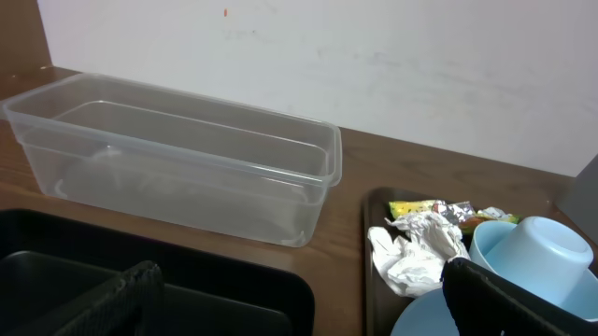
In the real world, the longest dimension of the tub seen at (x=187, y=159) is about 29.3 centimetres.
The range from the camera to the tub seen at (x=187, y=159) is 26.2 centimetres.
